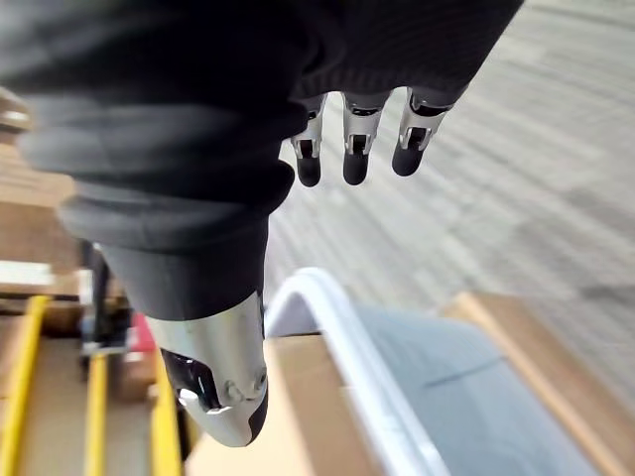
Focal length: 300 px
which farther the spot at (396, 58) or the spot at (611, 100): spot at (611, 100)
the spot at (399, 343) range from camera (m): 0.287
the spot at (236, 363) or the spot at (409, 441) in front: spot at (236, 363)
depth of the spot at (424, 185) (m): 0.807
